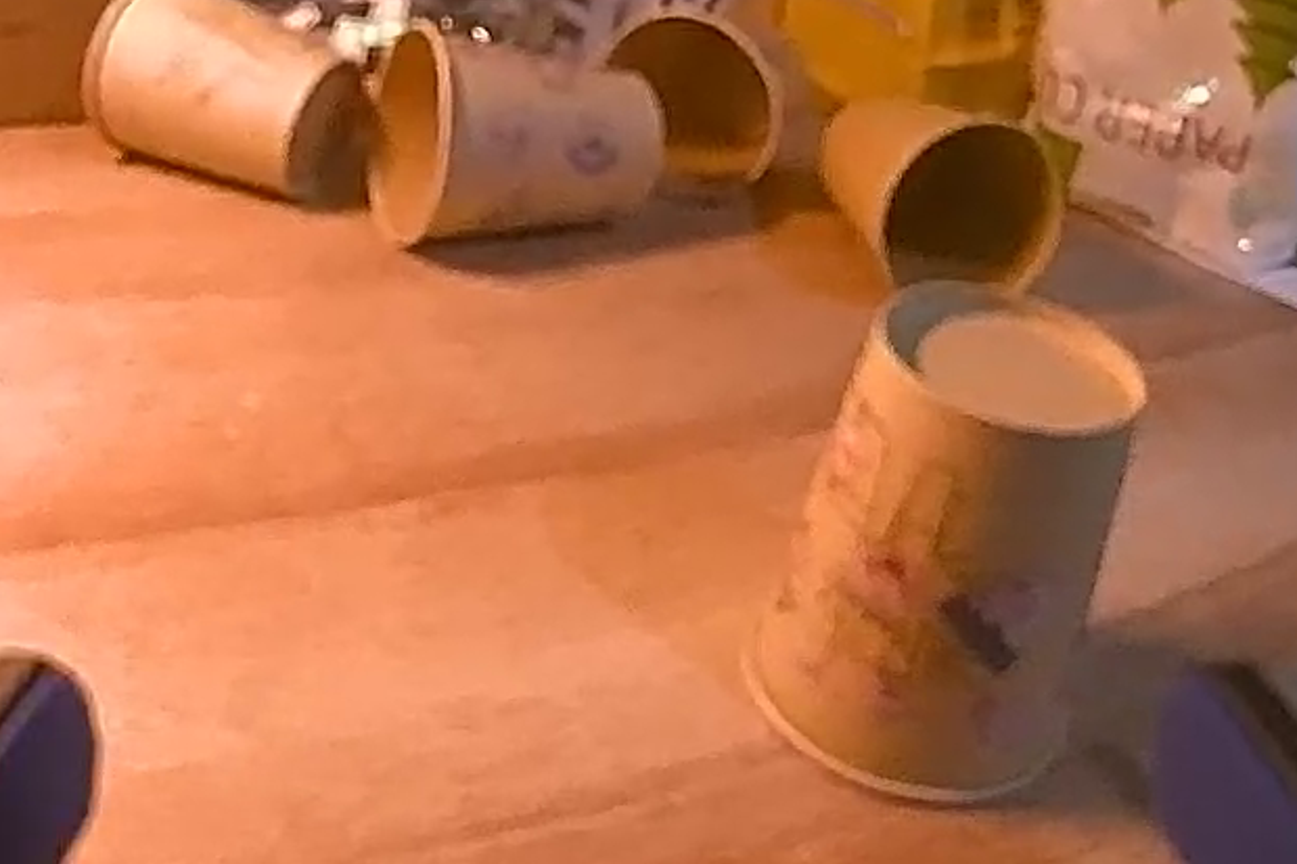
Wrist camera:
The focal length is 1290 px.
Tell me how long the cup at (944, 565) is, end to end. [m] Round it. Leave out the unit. 0.10
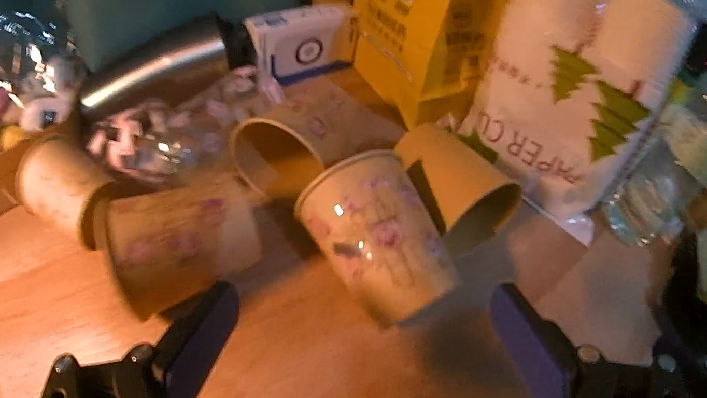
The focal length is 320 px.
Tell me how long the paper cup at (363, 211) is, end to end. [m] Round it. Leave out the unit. 0.08
